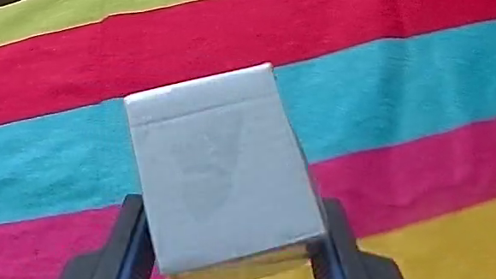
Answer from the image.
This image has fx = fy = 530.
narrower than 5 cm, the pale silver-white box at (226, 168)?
yes
